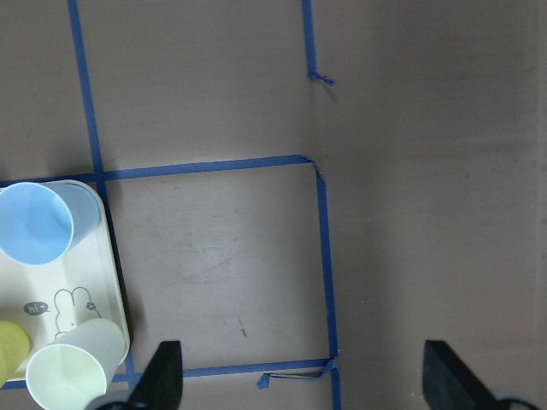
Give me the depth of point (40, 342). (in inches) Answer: Around 18.2 inches
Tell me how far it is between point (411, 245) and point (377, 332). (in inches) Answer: Around 4.3 inches
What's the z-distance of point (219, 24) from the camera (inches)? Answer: Around 16.1 inches
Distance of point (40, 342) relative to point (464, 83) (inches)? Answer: Around 21.9 inches
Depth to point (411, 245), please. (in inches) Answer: Around 17.5 inches
